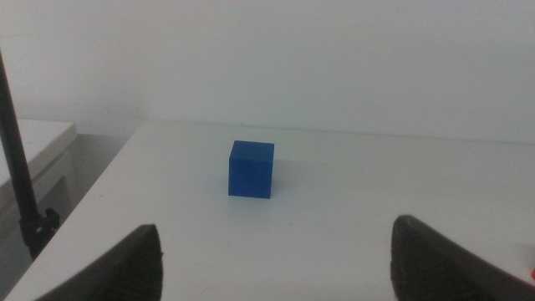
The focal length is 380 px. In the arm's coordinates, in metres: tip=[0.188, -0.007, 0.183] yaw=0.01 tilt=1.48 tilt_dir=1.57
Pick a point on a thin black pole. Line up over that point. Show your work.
Thin black pole: at (20, 181)
Going straight down, the gripper lands: below the image
Gap right in the image ≈ -0.273 m
Gap up in the image ≈ 0.284 m
Image right, in the arm's axes = (cos(yaw), sin(yaw)) = (cos(0.01), sin(0.01)) = (1.000, 0.010)
Image up, in the arm's axes = (-sin(yaw), cos(yaw)) = (-0.010, 1.000)
Move = gap right · image right + gap up · image up = -0.273 · (1.000, 0.010) + 0.284 · (-0.010, 1.000) = (-0.276, 0.281) m
Target = tip + move = (0.188, -0.007) + (-0.276, 0.281) = (-0.088, 0.274) m
Distance to move = √((-0.276)² + 0.281²) = 0.394 m
Lined up to begin with (within 0.02 m)? 0.394 ≥ 0.02, so no
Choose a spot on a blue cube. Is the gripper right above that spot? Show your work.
Blue cube: at (252, 170)
Going straight down, the gripper lands: below the image
Gap right in the image ≈ -0.009 m
Gap up in the image ≈ 0.294 m
Image right, in the arm's axes = (cos(yaw), sin(yaw)) = (cos(0.01), sin(0.01)) = (1.000, 0.010)
Image up, in the arm's axes = (-sin(yaw), cos(yaw)) = (-0.010, 1.000)
Move = gap right · image right + gap up · image up = -0.009 · (1.000, 0.010) + 0.294 · (-0.010, 1.000) = (-0.012, 0.294) m
Target = tip + move = (0.188, -0.007) + (-0.012, 0.294) = (0.176, 0.287) m
Distance to move = √((-0.012)² + 0.294²) = 0.294 m
Lined up (within 0.02 m)? 0.294 ≥ 0.02, so no
